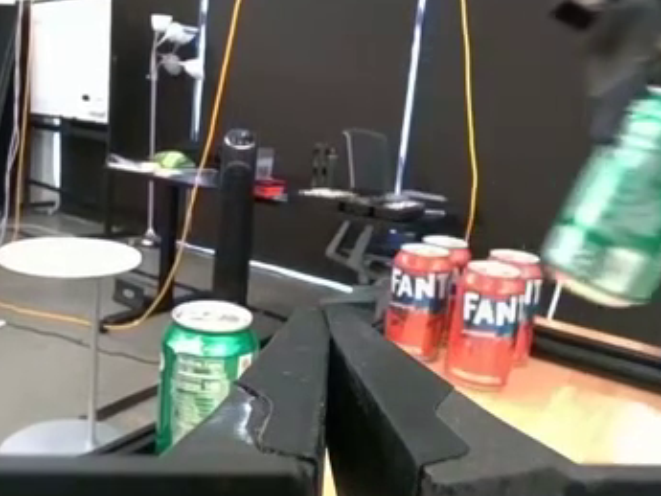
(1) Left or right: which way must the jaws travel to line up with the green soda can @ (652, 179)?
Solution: right
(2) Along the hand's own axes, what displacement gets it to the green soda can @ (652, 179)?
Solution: right 17.9 cm, down 2.1 cm and forward 18.9 cm
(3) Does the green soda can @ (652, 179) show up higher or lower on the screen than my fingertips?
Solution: higher
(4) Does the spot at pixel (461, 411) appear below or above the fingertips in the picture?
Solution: below
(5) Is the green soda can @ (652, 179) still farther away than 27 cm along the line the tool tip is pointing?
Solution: no
